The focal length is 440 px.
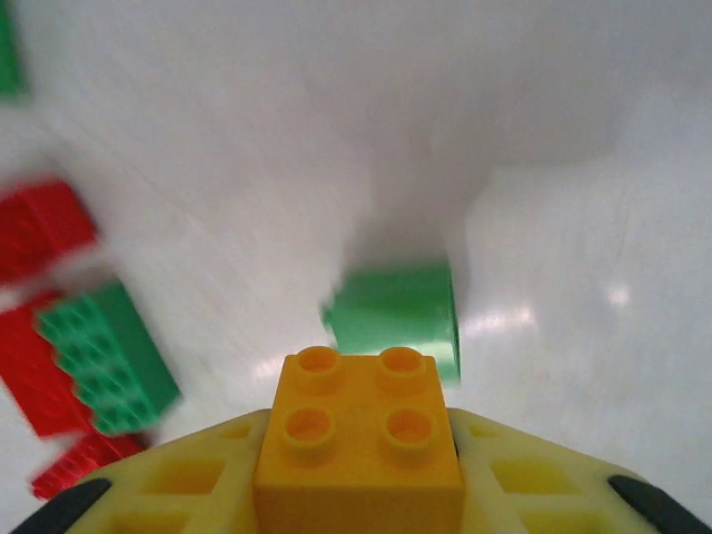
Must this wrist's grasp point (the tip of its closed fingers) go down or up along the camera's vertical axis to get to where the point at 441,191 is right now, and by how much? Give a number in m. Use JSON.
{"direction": "up", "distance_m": 0.062}

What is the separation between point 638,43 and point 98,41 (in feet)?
0.590

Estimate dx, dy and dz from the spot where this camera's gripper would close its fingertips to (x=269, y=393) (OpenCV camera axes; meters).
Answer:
(-0.037, 0.020, 0.100)

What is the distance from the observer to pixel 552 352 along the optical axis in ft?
0.528

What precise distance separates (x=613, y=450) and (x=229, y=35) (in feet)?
0.685

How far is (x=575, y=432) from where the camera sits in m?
0.169

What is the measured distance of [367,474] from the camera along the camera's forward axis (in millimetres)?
65

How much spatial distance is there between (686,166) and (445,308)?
0.086 m

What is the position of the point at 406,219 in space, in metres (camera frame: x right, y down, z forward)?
(0.020, -0.017, 0.156)

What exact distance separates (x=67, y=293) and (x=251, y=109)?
125 millimetres

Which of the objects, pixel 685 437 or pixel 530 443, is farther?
pixel 685 437

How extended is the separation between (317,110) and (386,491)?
124 millimetres

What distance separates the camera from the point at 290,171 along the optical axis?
159mm

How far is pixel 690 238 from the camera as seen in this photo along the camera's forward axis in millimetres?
139

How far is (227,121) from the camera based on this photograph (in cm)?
15.8

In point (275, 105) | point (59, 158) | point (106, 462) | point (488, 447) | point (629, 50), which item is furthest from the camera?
point (106, 462)

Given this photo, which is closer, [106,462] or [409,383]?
[409,383]

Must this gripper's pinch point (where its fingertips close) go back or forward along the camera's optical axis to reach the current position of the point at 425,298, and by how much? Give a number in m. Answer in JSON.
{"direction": "forward", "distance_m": 0.051}

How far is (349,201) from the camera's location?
0.158 metres

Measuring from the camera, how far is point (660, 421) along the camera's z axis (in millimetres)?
161

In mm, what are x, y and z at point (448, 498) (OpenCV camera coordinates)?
(14, 34, 64)

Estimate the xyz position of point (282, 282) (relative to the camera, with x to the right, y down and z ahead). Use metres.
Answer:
(-0.027, 0.005, 0.175)

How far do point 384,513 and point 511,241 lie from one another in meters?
0.110

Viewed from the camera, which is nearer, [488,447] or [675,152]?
[488,447]

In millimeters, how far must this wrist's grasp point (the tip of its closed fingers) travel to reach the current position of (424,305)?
59

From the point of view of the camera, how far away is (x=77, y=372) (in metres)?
0.186

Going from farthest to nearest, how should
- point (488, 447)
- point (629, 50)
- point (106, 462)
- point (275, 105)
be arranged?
1. point (106, 462)
2. point (275, 105)
3. point (629, 50)
4. point (488, 447)
